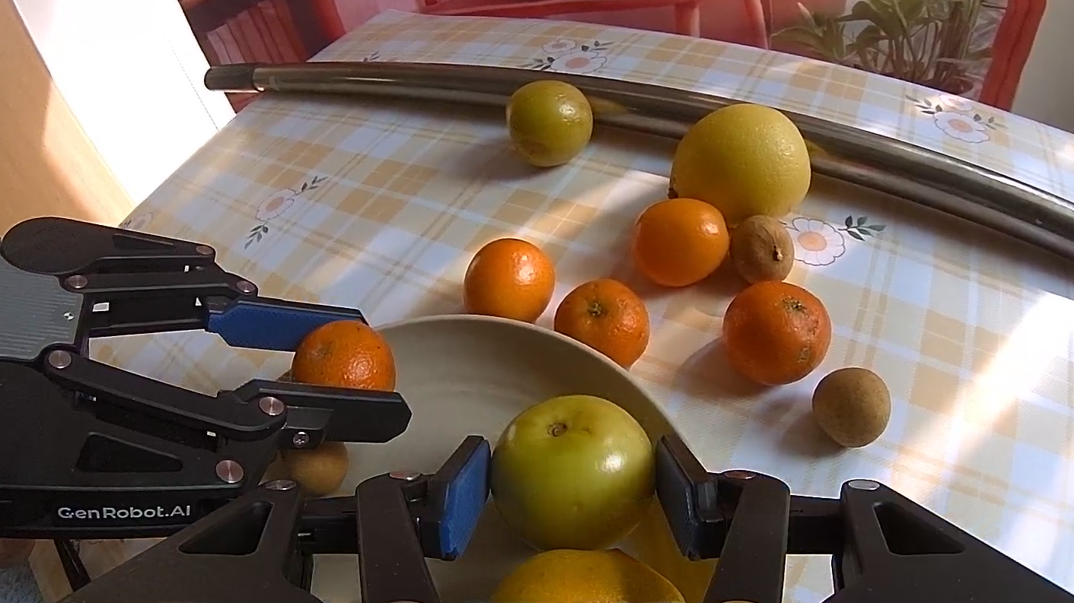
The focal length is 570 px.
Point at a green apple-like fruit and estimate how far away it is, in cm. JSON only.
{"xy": [571, 476], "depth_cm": 12.7}
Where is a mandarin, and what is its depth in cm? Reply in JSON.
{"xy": [774, 328], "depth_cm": 18.3}
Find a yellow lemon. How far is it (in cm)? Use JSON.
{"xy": [554, 576], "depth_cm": 12.0}
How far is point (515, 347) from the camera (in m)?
0.20
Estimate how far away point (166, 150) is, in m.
0.98
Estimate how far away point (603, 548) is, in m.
0.13
